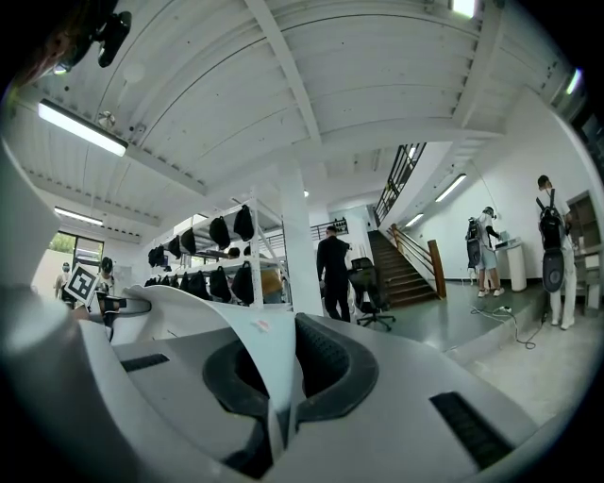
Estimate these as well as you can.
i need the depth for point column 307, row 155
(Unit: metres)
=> Around 1.555 m.
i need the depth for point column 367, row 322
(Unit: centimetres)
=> Around 197.6 cm.
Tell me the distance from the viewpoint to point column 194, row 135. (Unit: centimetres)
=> Around 118.6 cm.
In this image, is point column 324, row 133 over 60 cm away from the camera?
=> Yes.
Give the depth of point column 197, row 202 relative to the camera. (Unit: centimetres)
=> Around 216.0 cm.
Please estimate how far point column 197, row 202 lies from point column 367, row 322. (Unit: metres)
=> Around 3.488 m.
